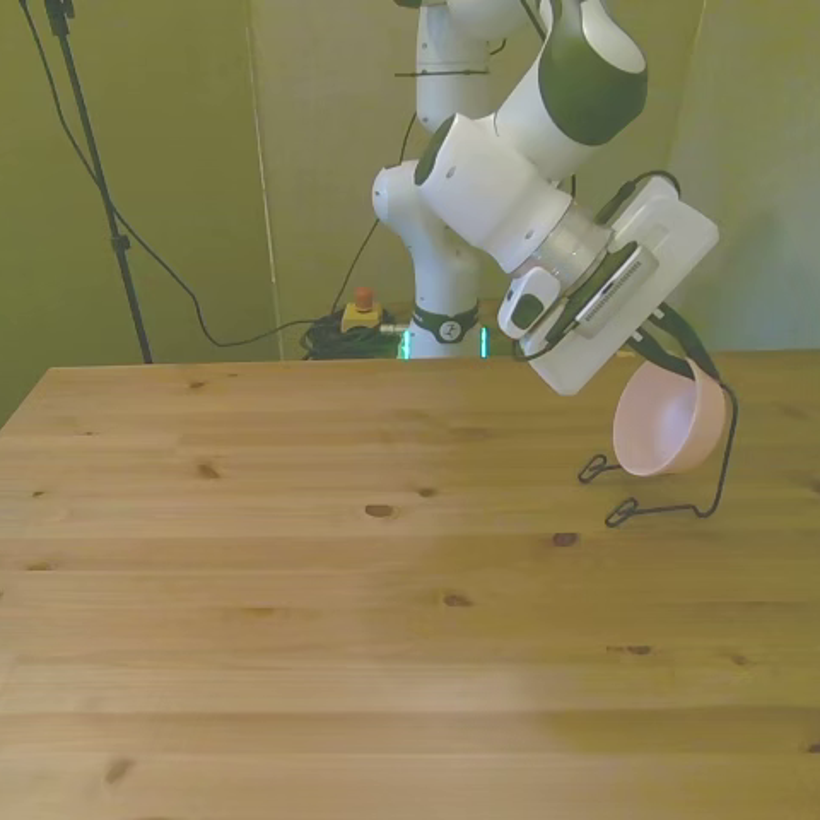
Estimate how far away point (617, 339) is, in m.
0.624
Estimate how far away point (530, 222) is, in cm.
58.2
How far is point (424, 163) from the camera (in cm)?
59.3
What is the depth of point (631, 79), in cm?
54.6
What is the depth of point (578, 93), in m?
0.547
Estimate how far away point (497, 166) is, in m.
0.574
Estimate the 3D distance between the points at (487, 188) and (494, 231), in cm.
3.7
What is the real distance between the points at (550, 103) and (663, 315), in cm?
21.4
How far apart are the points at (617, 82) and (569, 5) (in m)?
0.091
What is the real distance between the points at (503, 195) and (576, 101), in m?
0.091
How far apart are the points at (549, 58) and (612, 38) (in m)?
0.050
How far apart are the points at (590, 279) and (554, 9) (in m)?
0.235
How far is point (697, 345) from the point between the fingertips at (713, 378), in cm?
4.2
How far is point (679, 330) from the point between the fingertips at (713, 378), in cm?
6.4
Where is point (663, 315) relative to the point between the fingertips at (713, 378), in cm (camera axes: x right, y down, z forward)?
-5.8, -5.7, -2.3
